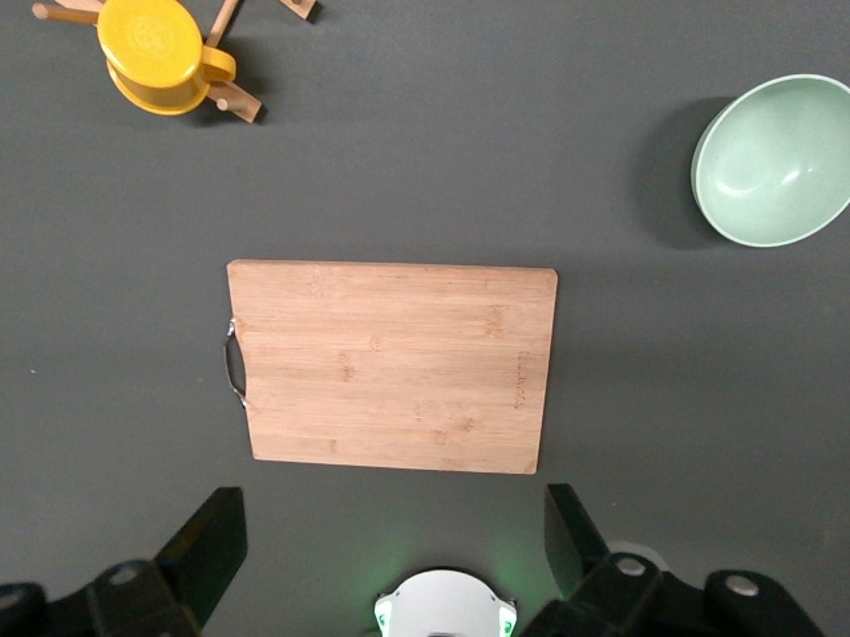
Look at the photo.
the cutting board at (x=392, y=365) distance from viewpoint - 55 centimetres.
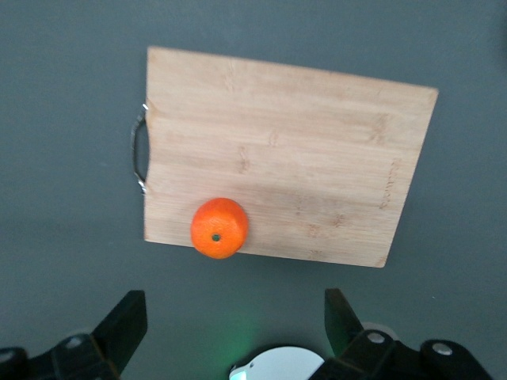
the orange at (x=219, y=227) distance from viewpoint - 35 centimetres.
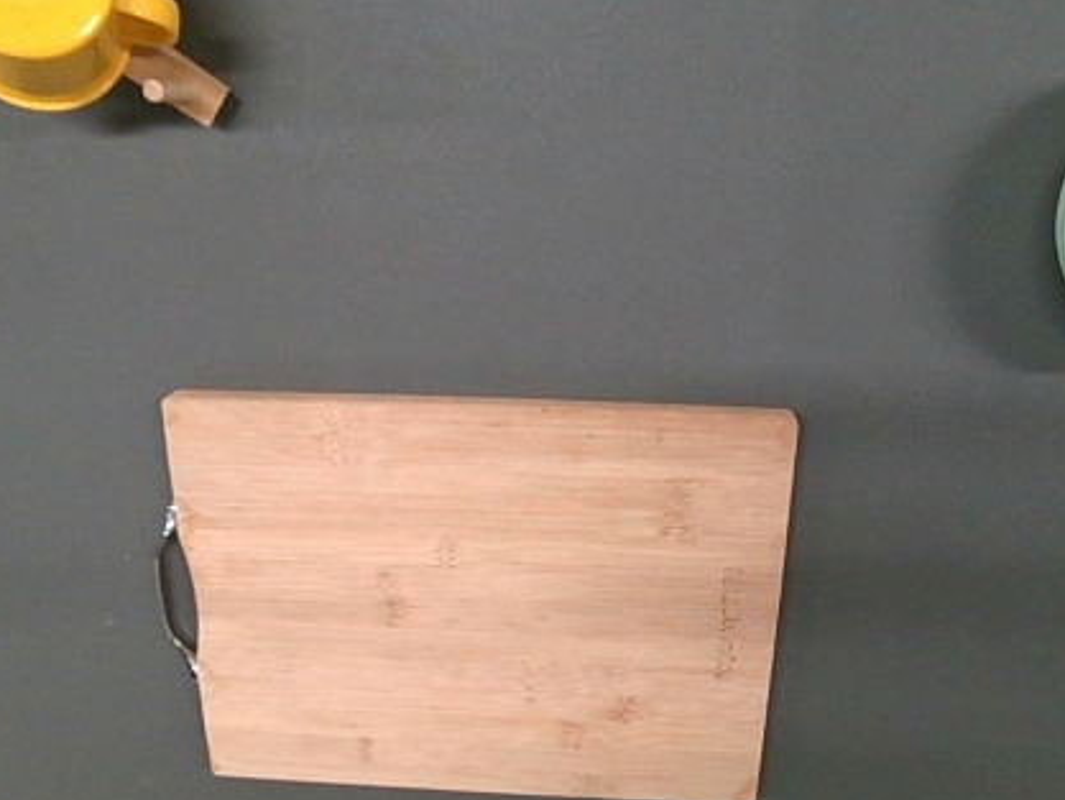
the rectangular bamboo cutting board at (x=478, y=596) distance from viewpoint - 55 centimetres.
